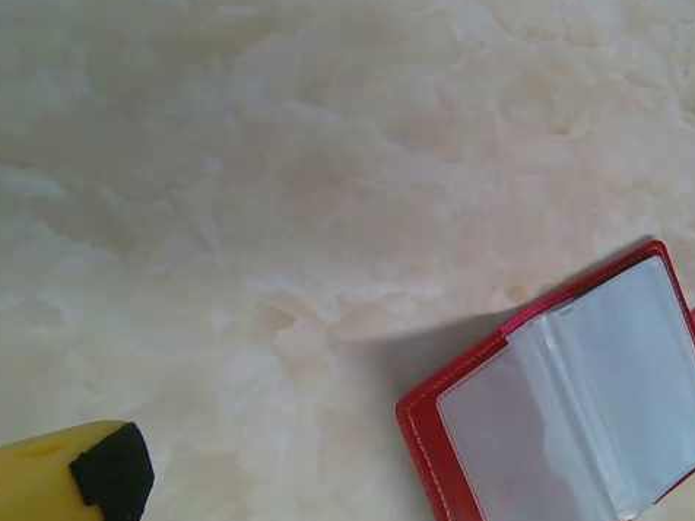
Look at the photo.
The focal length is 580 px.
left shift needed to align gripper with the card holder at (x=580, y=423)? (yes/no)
no
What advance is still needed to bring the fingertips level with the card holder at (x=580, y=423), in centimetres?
The card holder at (x=580, y=423): 10.7 cm.
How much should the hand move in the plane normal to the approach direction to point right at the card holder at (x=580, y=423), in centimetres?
Shift 6.1 cm to the right and 9.4 cm down.
